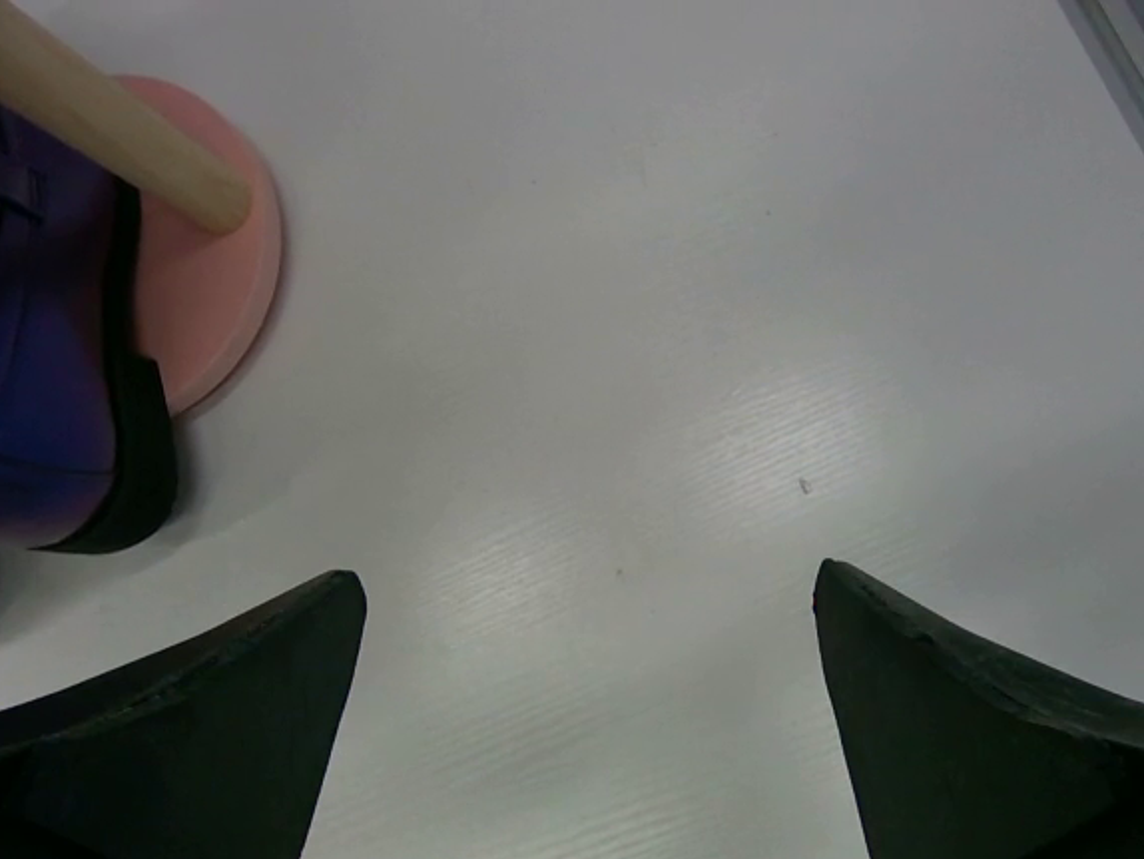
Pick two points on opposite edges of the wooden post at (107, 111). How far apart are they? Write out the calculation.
True size ~ 2.9 cm
Edge pixels: (79, 150), (124, 89)
Apparent size = sqrt((124 - 79)**2 + (150 - 89)**2) = 76 px
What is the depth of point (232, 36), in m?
0.42
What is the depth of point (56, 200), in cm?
34.4
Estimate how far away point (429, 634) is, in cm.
37.0
